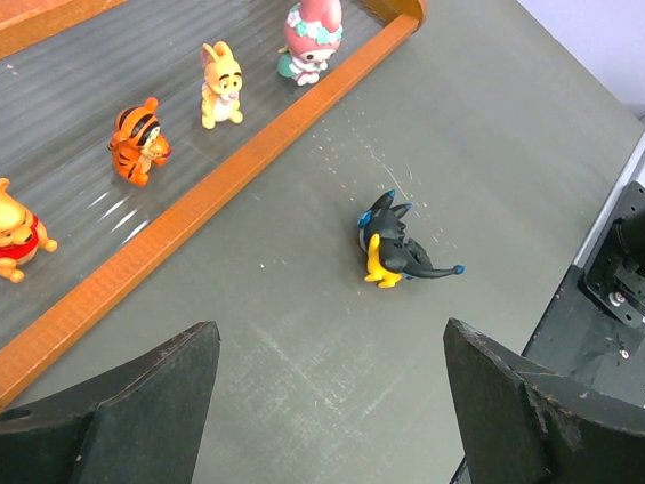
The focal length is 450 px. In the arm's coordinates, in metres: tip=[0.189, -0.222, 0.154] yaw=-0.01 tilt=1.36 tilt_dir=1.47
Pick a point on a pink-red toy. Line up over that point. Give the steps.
Pink-red toy: at (314, 29)
Going straight down, the gripper lands at: (248, 407)
Error right in the image ≈ 0.011 m
Error up in the image ≈ 0.247 m
Image right, in the arm's axes = (cos(yaw), sin(yaw)) = (cos(-0.01), sin(-0.01)) = (1.000, -0.010)
Image up, in the arm's axes = (-sin(yaw), cos(yaw)) = (0.010, 1.000)
Move = error right × image right + error up × image up = 0.011 × (1.000, -0.010) + 0.247 × (0.010, 1.000) = (0.013, 0.247) m
Target = tip + move = (0.189, -0.222) + (0.013, 0.247) = (0.202, 0.025) m
Distance to move = √(0.013² + 0.247²) = 0.247 m
Already lined up (within 0.02 m)? 0.247 ≥ 0.02, so no
